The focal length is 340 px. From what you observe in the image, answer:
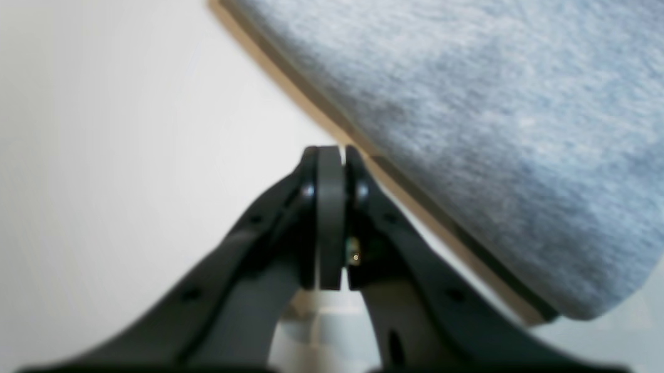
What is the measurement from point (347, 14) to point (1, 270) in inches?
9.07

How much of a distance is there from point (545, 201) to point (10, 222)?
0.266 metres

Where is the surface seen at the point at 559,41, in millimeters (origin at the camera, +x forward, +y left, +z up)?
(142, -95, 61)

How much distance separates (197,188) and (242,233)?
9.9cm

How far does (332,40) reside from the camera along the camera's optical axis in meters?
0.144

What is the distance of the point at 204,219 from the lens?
6.58 inches

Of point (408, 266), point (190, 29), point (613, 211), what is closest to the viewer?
point (408, 266)

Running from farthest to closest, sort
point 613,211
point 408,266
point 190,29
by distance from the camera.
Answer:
point 190,29
point 613,211
point 408,266

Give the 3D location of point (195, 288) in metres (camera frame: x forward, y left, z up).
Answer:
(0.065, 0.026, -0.020)

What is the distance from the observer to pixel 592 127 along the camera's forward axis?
0.439 ft

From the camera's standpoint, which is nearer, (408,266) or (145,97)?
(408,266)

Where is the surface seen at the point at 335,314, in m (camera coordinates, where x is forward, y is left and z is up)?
(0.158, -0.002, -0.059)

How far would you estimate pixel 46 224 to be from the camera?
18.2cm

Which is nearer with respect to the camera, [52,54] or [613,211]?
[613,211]

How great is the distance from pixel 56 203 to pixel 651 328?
0.291m

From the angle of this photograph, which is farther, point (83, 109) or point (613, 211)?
point (83, 109)

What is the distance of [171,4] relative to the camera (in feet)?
0.570

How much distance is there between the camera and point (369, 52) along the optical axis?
0.467 feet

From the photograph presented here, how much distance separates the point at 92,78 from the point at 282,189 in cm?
15.1

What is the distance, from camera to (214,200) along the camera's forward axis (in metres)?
0.167

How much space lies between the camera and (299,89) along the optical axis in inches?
6.47

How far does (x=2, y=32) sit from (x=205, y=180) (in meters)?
0.154

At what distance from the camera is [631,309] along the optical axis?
0.473ft
